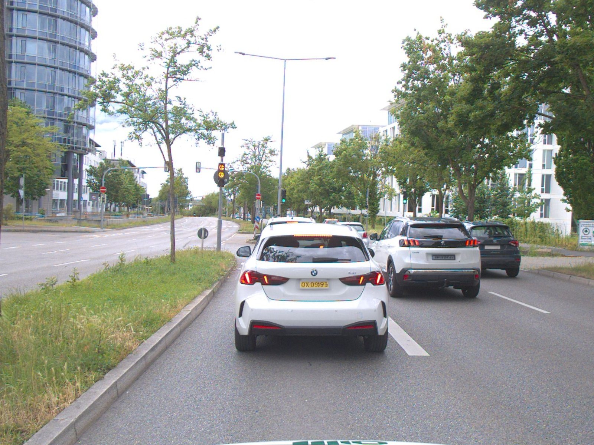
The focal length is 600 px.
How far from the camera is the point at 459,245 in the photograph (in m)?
11.0

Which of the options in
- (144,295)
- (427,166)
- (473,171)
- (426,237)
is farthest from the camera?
(427,166)

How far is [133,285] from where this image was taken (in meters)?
11.1

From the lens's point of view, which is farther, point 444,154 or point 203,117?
point 444,154

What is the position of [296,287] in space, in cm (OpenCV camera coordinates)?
(-1, 68, 658)

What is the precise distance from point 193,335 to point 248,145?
71.8 meters

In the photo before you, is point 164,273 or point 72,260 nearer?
point 164,273

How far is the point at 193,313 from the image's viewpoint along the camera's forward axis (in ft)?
29.7

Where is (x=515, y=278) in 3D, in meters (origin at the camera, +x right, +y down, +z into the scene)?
(6.03, 1.48, 16.40)

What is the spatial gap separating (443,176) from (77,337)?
3568 centimetres

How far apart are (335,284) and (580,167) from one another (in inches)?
1105

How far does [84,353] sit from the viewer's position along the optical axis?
5528 mm

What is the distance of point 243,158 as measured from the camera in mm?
77927

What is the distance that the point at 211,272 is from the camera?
14.1m

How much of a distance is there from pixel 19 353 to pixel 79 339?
76 cm

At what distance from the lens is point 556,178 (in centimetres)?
3305

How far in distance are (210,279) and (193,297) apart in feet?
9.02

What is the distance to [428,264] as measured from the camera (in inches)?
434

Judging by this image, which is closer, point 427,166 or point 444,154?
point 444,154

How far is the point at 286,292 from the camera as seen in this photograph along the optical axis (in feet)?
21.3

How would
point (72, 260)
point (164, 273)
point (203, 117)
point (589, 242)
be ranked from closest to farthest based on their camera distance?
point (164, 273)
point (203, 117)
point (72, 260)
point (589, 242)

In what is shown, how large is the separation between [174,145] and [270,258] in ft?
32.6

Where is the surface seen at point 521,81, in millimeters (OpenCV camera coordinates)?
(7551, -4545, 19999)
